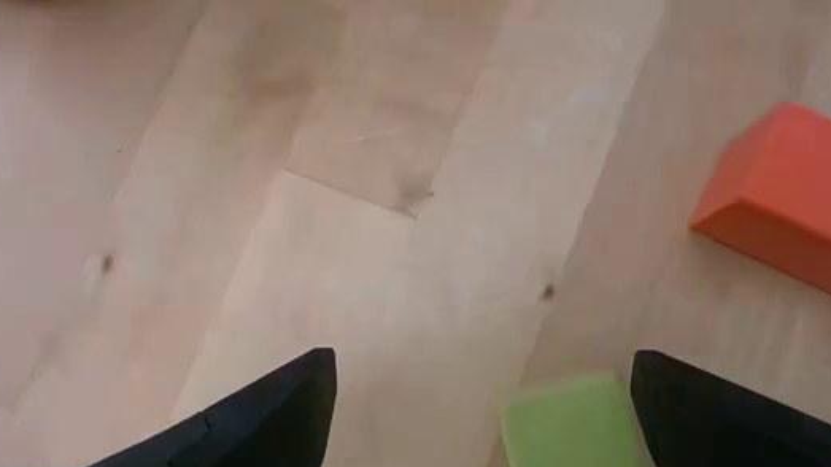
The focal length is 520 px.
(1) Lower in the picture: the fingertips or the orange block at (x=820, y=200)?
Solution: the fingertips
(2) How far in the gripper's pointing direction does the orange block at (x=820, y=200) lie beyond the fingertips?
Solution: 0.027 meters
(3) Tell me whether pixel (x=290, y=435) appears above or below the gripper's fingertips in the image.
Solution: below
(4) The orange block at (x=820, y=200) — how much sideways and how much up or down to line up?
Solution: right by 0.082 meters, then up by 0.034 meters
